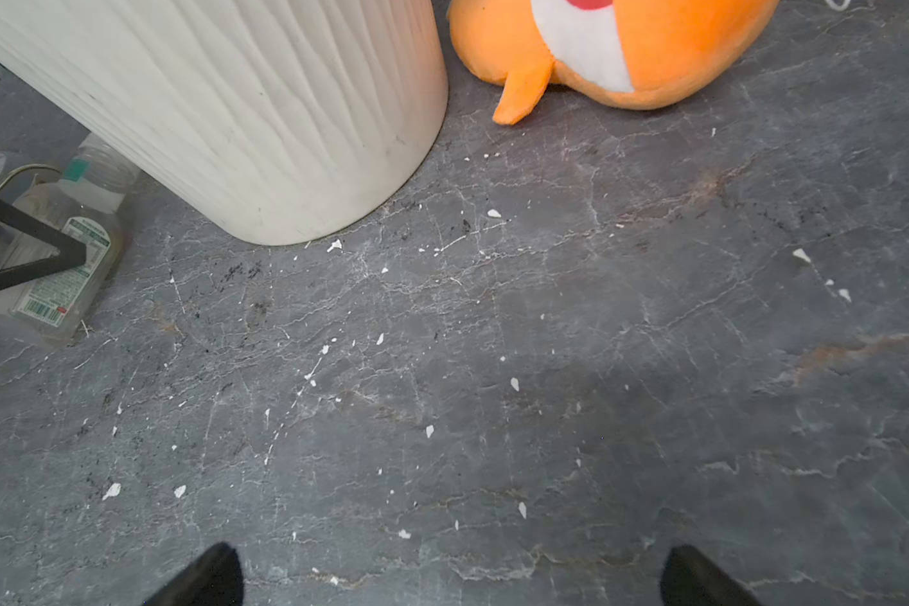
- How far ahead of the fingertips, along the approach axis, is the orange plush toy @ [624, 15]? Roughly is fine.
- 7 inches.
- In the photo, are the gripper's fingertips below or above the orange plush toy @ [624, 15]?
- Below.
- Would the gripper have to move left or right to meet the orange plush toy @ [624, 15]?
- Right.
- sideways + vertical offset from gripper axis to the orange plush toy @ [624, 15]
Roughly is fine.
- Right by 3 inches, then up by 5 inches.
